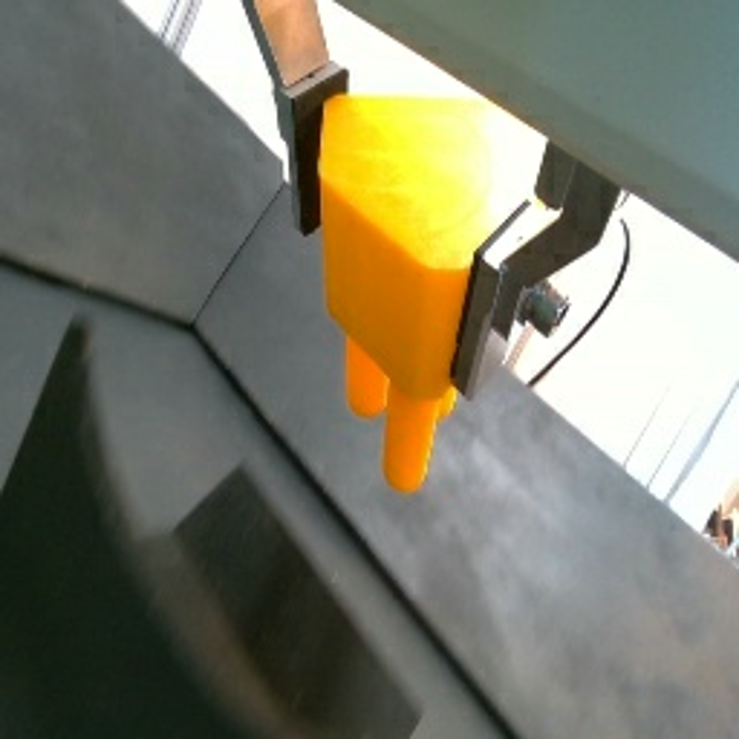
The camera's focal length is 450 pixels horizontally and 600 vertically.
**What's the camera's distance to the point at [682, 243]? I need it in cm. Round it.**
It's 46 cm away.

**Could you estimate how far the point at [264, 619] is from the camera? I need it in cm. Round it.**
About 19 cm from the camera.

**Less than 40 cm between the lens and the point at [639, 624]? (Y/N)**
Y

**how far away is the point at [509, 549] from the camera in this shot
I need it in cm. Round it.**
33 cm or so.

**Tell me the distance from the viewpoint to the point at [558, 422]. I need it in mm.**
I'd say 399 mm.

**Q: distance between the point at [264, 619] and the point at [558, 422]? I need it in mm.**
Looks like 303 mm.

